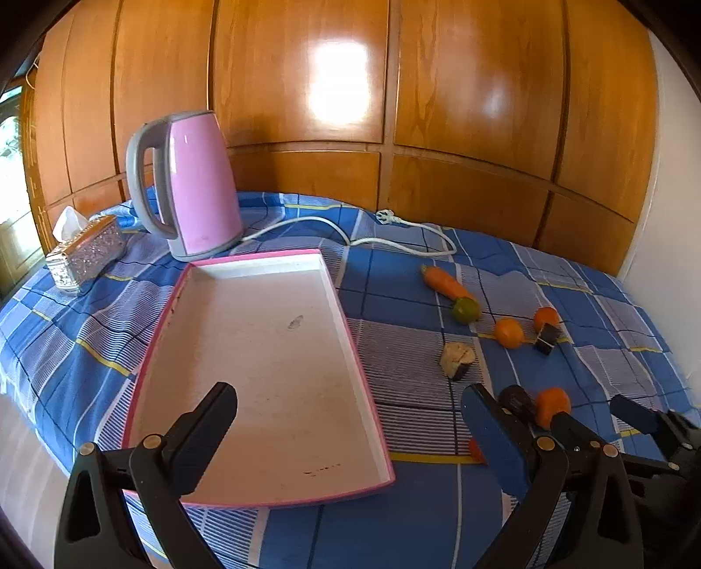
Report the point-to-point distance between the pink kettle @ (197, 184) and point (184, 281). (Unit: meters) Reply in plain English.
The vector from the pink kettle @ (197, 184) to point (184, 281) has a length of 0.152 metres.
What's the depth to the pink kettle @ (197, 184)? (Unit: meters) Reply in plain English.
The depth at the pink kettle @ (197, 184) is 0.327 metres.
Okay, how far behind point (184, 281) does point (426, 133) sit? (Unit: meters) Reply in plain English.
The range offset of point (426, 133) beyond point (184, 281) is 0.129 metres.
